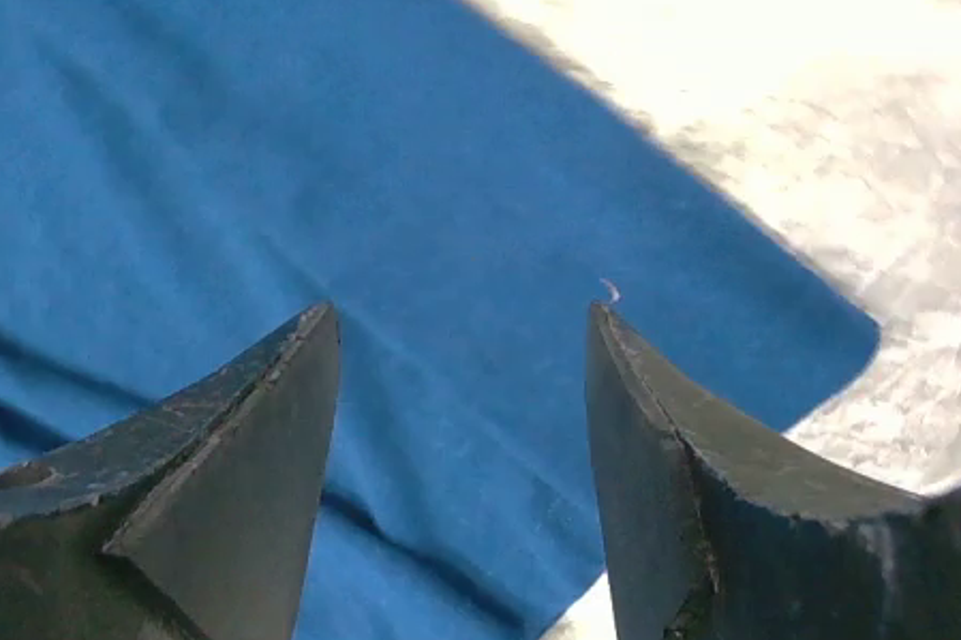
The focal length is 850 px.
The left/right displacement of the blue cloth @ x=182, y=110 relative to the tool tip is eight centimetres to the left.
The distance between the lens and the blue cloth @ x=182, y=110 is twenty-four centimetres.
